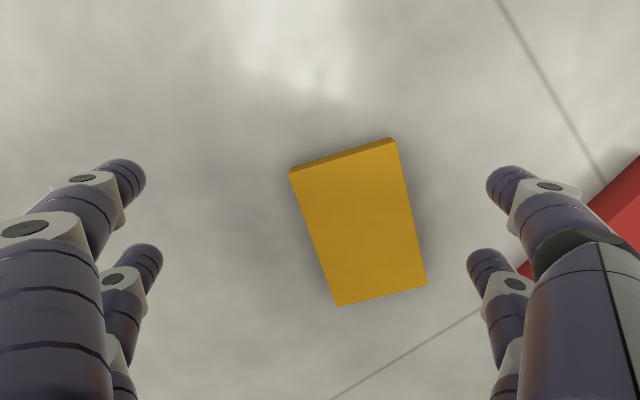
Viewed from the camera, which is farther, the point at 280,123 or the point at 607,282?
the point at 280,123

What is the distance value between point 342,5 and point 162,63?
0.19 meters

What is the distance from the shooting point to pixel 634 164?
1.162ft

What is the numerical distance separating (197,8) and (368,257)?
0.32 meters

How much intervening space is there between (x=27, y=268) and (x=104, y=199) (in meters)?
0.07

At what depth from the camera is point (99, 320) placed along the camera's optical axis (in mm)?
79

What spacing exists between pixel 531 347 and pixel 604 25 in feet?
1.28

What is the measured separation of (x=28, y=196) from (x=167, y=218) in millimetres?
165

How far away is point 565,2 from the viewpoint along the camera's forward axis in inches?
11.78

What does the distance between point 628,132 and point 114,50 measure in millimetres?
563

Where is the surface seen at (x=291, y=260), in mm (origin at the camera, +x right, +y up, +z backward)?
(-38, -80, -407)

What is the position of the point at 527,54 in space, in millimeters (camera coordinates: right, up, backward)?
(213, 150, -316)

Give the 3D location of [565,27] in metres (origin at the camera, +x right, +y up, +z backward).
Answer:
(0.245, 0.172, -0.307)

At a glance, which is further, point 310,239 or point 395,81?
point 310,239

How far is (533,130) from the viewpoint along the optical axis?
345 millimetres

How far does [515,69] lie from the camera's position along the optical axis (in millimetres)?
322

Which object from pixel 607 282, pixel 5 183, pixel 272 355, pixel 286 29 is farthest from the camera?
pixel 272 355

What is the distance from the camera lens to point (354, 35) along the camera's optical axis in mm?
309

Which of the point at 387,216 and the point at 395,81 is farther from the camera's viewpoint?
the point at 387,216

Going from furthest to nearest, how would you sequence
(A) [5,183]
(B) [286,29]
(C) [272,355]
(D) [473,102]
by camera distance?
1. (C) [272,355]
2. (A) [5,183]
3. (D) [473,102]
4. (B) [286,29]

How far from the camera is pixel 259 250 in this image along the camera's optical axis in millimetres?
401

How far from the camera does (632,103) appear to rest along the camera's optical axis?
0.34 metres

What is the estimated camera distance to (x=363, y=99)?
0.33 metres
